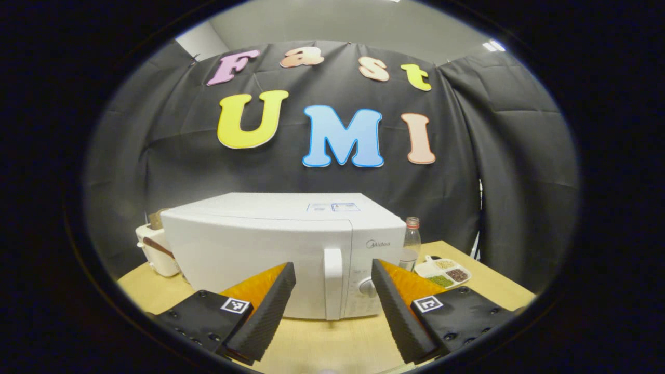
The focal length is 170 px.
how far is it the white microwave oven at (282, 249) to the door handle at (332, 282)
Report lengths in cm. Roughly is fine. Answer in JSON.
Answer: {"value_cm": 8}
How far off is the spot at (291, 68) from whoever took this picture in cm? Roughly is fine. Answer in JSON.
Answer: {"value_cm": 65}
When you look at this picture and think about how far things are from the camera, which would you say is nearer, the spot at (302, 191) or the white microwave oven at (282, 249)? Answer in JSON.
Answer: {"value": "white microwave oven at (282, 249)"}
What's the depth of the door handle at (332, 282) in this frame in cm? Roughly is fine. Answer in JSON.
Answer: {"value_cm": 18}
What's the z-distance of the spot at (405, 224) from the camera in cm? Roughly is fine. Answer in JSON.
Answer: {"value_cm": 21}
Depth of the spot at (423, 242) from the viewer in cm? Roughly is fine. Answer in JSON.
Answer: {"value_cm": 73}
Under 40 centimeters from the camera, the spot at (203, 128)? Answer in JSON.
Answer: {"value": false}
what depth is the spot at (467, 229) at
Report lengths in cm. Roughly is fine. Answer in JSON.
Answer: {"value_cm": 76}
